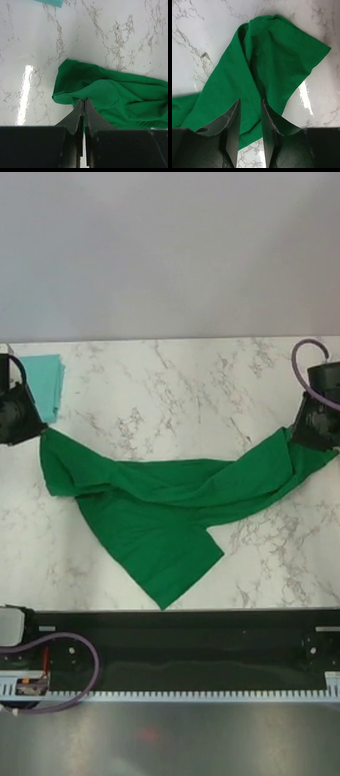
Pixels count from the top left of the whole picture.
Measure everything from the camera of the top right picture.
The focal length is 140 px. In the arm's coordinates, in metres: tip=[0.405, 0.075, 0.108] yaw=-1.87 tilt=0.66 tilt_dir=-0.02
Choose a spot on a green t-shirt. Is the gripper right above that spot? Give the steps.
Green t-shirt: pixel (270, 59)
Spot straight below the gripper: (261, 84)
Offset right in the picture ≈ 0.013 m
Offset up in the picture ≈ 0.042 m
Picture right, in the arm's axes = (cos(yaw), sin(yaw)) = (cos(-1.87), sin(-1.87)) = (-0.295, -0.956)
Picture up, in the arm's axes = (-sin(yaw), cos(yaw)) = (0.956, -0.295)
Move = offset right × picture right + offset up × picture up = 0.013 × (-0.295, -0.956) + 0.042 × (0.956, -0.295) = (0.036, -0.025) m
Goal = tip + move = (0.405, 0.075) + (0.036, -0.025) = (0.441, 0.050) m
Length of the move = √(0.036² + (-0.025)²) = 0.044 m
Lined up (within 0.02 m)? 0.044 ≥ 0.02, so no
